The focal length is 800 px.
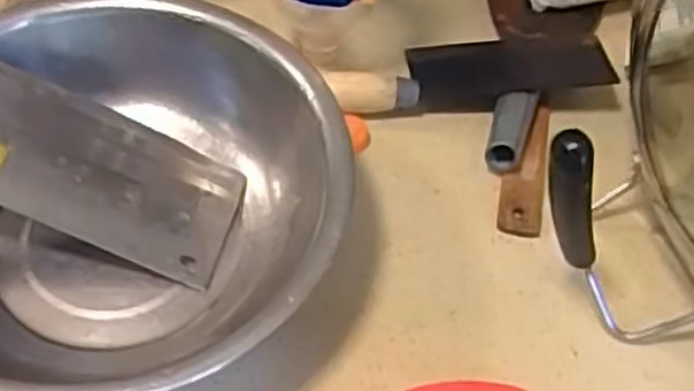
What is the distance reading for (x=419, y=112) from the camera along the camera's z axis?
0.606 metres

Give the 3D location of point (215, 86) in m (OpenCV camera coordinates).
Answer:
(-0.090, -0.074, 0.542)

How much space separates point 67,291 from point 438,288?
235mm

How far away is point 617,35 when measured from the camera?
709 millimetres

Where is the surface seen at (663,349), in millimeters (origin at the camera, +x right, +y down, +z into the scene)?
(192, 94, 501)

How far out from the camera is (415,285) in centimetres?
51.2

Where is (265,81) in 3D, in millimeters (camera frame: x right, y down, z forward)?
(-53, -75, 522)

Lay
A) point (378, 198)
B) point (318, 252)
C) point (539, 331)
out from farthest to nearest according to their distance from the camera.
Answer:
1. point (378, 198)
2. point (539, 331)
3. point (318, 252)

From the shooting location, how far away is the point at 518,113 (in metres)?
0.565

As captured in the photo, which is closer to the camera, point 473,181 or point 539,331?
point 539,331

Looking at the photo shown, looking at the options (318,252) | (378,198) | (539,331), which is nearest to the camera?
(318,252)

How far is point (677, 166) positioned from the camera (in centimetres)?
57.7

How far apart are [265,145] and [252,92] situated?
0.037 m

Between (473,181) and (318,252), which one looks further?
(473,181)

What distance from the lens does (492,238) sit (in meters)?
0.538

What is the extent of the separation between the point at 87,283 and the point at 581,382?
30.9 centimetres

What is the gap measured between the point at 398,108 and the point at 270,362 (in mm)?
219

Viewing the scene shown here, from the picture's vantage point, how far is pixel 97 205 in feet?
1.596

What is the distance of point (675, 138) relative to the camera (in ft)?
1.838

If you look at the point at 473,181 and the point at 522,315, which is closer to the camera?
the point at 522,315

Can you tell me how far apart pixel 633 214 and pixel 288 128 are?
241 millimetres

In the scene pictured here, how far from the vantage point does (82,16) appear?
540mm

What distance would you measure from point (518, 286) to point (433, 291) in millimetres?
55
